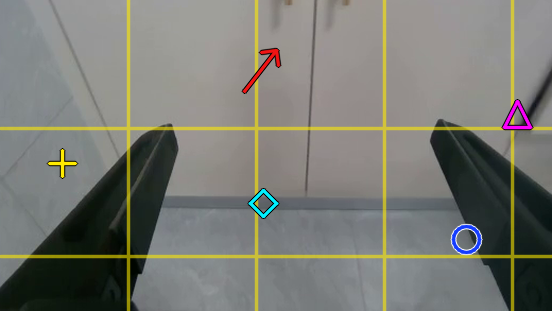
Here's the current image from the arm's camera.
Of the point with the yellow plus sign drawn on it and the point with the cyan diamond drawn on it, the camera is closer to the point with the yellow plus sign drawn on it.
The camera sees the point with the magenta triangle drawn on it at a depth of 65.5 cm.
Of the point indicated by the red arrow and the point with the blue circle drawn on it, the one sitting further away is the point with the blue circle drawn on it.
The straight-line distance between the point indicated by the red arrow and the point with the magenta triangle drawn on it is 48.1 cm.
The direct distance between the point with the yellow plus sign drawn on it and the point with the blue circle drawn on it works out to 92.5 cm.
